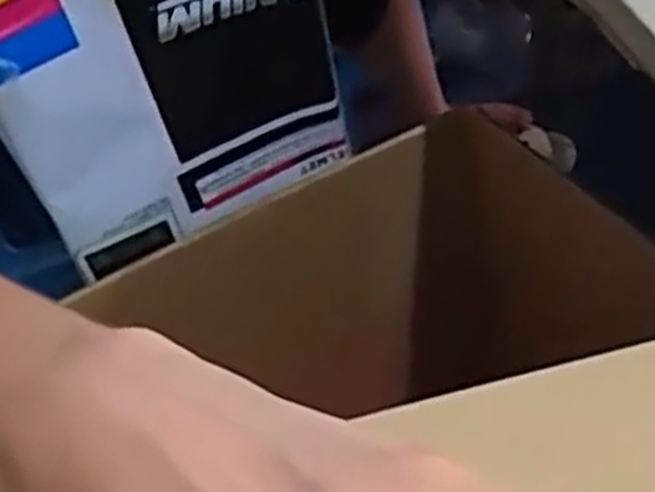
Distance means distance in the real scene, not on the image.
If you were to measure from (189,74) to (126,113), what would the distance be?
6.3 cm

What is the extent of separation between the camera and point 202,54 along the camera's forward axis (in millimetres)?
828

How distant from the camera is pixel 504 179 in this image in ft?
3.082

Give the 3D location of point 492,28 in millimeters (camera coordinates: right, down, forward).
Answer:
(311, -410, 1749)

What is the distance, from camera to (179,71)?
0.831m

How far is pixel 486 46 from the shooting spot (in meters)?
1.751

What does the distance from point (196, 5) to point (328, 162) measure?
21.2 cm

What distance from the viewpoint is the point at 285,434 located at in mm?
225

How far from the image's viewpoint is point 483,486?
21.8 cm

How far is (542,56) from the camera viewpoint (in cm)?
169.3

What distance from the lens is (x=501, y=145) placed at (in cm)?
91.3

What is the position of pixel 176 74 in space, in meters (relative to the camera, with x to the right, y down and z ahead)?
(-0.127, -0.147, 0.831)

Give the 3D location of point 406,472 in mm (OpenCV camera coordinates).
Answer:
(18, 51, 214)

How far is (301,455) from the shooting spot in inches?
8.57
